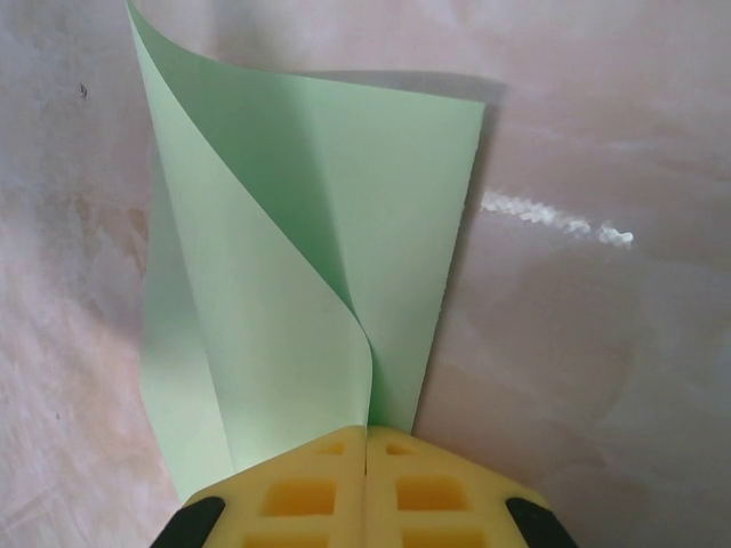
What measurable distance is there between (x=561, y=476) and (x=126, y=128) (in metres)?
0.140

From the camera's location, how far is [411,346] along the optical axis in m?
0.085

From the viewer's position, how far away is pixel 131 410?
0.153 metres

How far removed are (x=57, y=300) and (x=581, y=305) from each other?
0.189 metres

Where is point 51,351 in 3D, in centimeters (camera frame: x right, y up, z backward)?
(-13.2, -3.0, -18.6)

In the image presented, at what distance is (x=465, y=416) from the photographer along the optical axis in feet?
0.264

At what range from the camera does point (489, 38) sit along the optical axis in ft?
0.225

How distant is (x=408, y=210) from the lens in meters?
0.081

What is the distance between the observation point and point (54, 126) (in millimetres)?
156

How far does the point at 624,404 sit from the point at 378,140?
0.059 meters

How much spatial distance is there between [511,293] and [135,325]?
0.121m

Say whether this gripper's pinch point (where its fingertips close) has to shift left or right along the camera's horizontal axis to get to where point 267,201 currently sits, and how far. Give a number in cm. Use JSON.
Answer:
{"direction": "left", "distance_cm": 2.2}

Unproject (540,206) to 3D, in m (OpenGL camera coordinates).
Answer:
(0.027, 0.011, -0.068)

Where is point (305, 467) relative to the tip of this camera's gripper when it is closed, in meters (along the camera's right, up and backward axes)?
(-0.010, 0.005, 0.021)

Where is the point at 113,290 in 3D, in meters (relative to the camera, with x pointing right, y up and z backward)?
(-0.084, -0.004, -0.148)

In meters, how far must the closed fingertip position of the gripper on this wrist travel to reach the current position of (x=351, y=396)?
0.011

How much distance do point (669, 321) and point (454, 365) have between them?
0.034 meters

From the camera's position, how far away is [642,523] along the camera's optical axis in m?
0.066

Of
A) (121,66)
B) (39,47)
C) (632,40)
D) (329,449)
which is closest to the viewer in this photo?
(632,40)

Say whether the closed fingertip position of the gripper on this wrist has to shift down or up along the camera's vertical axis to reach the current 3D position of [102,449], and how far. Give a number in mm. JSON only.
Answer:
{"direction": "down", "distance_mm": 31}

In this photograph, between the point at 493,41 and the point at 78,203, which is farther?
the point at 78,203

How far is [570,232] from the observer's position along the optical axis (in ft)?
0.217

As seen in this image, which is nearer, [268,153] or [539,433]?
[539,433]

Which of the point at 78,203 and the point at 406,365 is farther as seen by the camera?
the point at 78,203

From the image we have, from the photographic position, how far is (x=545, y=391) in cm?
7.2

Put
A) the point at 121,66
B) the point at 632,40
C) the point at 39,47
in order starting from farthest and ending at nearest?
1. the point at 39,47
2. the point at 121,66
3. the point at 632,40

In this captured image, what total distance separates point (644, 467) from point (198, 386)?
0.361 ft
